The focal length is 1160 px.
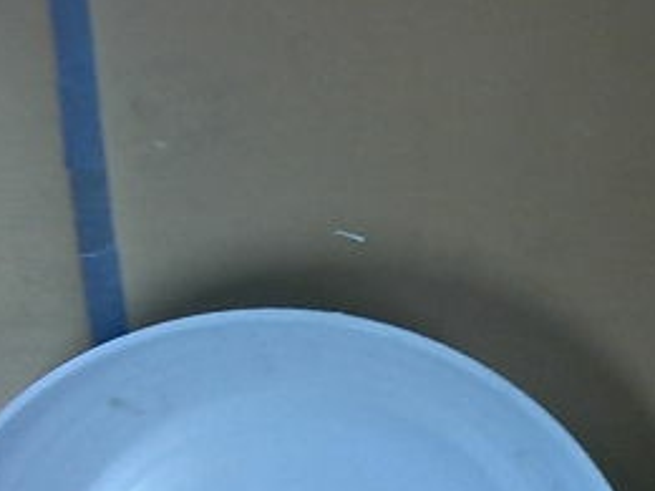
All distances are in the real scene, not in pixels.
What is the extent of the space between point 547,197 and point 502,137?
0.065 ft

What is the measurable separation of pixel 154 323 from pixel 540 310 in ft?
0.34

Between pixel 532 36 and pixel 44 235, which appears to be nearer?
pixel 532 36

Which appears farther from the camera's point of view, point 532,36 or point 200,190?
point 200,190

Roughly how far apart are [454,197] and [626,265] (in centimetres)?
4.9

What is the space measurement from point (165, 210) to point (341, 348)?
0.192 ft

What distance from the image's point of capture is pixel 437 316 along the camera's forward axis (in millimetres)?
310

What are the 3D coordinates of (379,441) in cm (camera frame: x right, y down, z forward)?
(1.4, 5.3, 31.7)

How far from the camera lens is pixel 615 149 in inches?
11.54

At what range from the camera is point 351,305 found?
31.2cm

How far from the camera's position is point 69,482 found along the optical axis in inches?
12.85

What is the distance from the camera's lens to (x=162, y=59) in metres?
0.30

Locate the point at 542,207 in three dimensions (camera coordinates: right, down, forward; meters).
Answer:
(0.056, -0.010, 0.299)

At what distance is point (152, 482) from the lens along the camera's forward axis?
32.7 cm

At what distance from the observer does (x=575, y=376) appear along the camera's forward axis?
1.015 feet

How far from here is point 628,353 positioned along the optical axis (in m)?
0.31

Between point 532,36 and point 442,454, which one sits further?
point 442,454

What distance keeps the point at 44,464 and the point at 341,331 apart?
0.09 metres

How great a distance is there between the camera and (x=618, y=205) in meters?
0.30

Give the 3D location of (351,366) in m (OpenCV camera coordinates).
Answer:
(0.006, 0.032, 0.306)

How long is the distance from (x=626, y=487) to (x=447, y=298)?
74 millimetres
